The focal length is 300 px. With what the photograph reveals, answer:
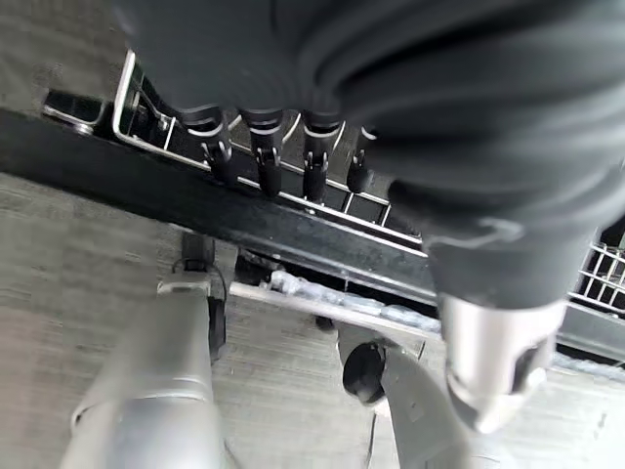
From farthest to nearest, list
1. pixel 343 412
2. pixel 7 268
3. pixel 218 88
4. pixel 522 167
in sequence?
pixel 343 412, pixel 7 268, pixel 218 88, pixel 522 167

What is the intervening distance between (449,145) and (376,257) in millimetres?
121

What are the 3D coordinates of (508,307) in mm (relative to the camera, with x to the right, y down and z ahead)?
(55, 16, 86)

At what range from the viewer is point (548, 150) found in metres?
0.054

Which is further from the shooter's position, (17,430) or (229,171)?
(17,430)

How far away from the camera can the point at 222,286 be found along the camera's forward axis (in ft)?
2.315

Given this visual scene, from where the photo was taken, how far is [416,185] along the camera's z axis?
76 mm

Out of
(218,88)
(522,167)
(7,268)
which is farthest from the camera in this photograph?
(7,268)

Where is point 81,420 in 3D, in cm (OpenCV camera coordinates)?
(-18.2, 13.0, 23.5)

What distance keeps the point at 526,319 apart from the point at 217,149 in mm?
138

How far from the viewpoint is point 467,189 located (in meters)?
0.066

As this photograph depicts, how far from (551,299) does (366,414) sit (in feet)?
2.937

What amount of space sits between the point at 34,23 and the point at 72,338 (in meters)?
0.629

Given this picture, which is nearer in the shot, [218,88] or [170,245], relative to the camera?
[218,88]

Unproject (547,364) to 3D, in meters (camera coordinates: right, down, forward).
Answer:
(0.084, 0.041, 0.109)

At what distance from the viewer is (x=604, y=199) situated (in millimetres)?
61

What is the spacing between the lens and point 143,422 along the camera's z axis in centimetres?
22.2

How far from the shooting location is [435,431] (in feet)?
1.103

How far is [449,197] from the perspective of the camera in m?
0.071

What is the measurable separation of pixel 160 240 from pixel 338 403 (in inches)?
24.40

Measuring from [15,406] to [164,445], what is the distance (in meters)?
0.776

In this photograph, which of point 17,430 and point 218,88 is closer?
point 218,88

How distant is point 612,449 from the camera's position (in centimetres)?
108.4
